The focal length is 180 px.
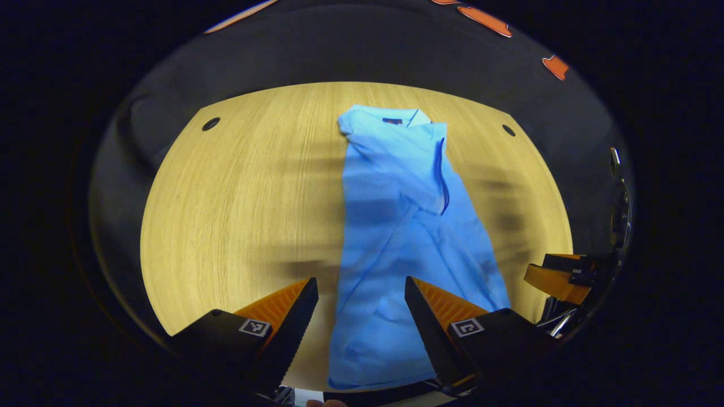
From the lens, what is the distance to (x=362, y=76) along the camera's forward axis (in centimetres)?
37.2

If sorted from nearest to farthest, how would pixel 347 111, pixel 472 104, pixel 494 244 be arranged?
pixel 494 244
pixel 347 111
pixel 472 104

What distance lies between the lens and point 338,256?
0.206 metres

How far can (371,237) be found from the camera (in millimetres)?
211

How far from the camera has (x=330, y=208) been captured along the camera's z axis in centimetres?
23.1

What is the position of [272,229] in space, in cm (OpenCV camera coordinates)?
(-11.4, 3.4, 21.1)

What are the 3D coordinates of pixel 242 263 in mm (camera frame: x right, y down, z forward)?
(-153, 82, 186)

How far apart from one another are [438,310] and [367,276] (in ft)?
0.364

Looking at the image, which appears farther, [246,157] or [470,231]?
[246,157]

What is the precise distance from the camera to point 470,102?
42.2 centimetres

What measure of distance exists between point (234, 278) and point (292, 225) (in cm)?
11.7

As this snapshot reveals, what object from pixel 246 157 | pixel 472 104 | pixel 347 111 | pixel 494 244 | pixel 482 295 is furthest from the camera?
pixel 472 104

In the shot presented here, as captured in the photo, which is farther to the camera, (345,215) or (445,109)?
(445,109)

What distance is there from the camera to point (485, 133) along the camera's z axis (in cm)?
35.3

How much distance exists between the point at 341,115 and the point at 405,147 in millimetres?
150

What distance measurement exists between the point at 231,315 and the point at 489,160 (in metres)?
0.465

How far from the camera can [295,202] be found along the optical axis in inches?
9.06

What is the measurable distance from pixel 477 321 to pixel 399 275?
0.441ft

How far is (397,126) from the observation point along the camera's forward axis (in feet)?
1.004

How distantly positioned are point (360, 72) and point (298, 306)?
1.786 ft

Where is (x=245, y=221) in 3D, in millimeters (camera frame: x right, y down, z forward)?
(-162, 23, 215)

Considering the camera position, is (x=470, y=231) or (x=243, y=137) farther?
(x=243, y=137)

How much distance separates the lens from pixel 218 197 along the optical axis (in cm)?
23.3
